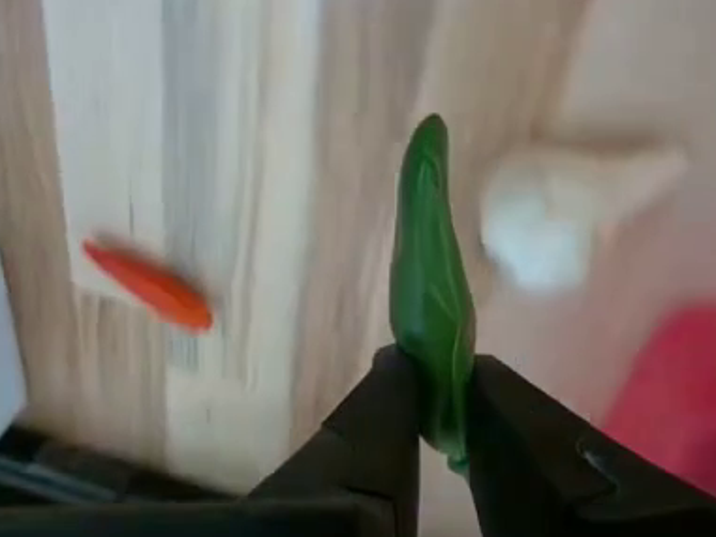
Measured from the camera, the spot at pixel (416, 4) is 18 centimeters away.
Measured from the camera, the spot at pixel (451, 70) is 19 centimeters away.
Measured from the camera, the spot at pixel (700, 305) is 20 centimeters away.
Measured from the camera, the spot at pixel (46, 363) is 31 centimeters away.
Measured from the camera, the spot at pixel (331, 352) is 26 centimeters away.
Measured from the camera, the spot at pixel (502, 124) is 19 centimeters away.
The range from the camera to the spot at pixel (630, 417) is 23 centimeters.
